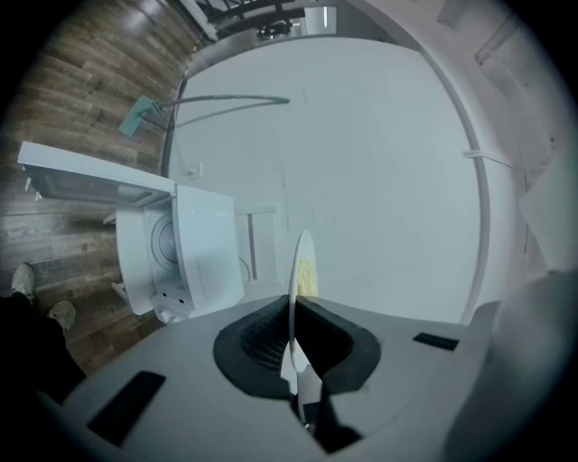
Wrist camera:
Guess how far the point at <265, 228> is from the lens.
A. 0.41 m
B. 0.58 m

B.

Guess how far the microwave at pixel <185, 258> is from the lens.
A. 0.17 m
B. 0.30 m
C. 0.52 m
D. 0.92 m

B.

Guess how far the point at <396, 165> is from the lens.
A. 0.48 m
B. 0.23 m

A.

